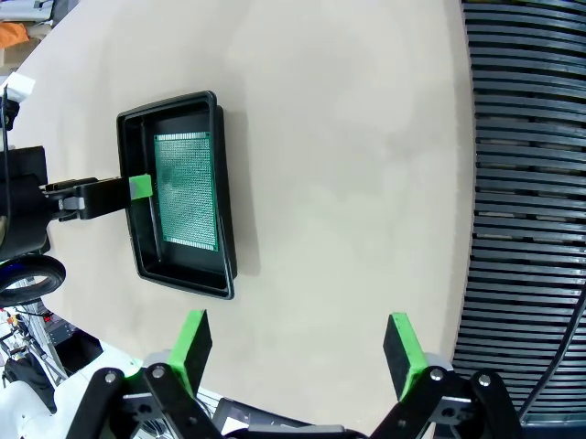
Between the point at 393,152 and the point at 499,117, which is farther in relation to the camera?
the point at 393,152

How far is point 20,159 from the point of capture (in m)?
0.193

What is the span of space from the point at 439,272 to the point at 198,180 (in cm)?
23.6

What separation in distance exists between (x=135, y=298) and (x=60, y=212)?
237 mm

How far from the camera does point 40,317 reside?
55.06 inches

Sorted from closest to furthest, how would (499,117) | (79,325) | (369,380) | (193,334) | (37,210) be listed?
1. (193,334)
2. (499,117)
3. (37,210)
4. (369,380)
5. (79,325)

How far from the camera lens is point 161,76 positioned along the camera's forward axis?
301mm

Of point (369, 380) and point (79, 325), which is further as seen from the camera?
point (79, 325)

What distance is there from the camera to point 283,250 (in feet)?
0.966

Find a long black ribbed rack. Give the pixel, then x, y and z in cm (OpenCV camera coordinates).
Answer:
(526, 183), at (15.1, -2.9, 17.2)

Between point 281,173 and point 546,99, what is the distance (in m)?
0.213

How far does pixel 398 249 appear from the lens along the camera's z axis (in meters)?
0.247

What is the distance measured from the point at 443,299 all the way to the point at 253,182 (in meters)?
0.191

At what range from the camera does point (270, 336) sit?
1.093 ft

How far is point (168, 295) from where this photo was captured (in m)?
0.392

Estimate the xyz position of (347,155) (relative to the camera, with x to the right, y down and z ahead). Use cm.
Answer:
(4.2, -5.5, 24.4)

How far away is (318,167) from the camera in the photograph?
0.258 m

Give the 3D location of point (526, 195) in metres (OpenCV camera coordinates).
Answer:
(0.155, -0.022, 0.177)
